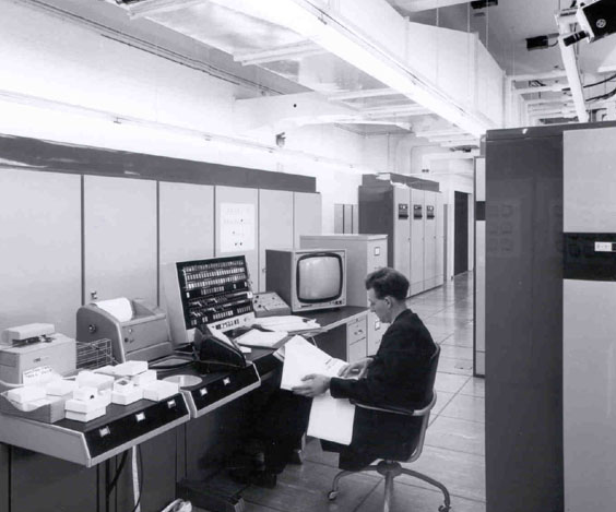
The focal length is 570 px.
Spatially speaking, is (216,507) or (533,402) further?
(216,507)

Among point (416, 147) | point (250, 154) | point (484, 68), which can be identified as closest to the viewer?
point (484, 68)

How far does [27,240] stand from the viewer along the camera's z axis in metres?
3.57

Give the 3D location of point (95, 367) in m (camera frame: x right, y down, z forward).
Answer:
(-0.93, 0.49, 2.46)

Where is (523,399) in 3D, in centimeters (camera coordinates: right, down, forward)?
(88, 58, 232)

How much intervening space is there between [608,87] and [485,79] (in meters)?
3.23

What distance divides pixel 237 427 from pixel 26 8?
11.8 feet

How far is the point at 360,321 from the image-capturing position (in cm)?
435

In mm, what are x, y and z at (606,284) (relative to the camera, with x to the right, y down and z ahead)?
(1080, 103, 2061)

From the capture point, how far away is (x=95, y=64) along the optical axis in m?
5.07

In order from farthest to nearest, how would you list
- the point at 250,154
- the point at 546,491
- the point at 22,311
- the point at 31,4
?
1. the point at 250,154
2. the point at 31,4
3. the point at 22,311
4. the point at 546,491

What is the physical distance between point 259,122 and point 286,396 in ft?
15.1

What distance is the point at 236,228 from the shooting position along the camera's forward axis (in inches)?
225

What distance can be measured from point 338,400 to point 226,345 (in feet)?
1.90

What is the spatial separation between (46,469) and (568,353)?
2.06 metres

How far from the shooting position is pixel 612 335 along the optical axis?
2.06 meters

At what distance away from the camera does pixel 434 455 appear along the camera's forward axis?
3482mm

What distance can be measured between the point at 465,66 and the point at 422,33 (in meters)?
1.01

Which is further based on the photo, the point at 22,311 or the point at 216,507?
the point at 22,311

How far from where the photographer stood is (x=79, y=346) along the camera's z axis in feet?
7.96

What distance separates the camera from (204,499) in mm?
2771

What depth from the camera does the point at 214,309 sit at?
2.98 meters

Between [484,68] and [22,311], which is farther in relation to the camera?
[484,68]
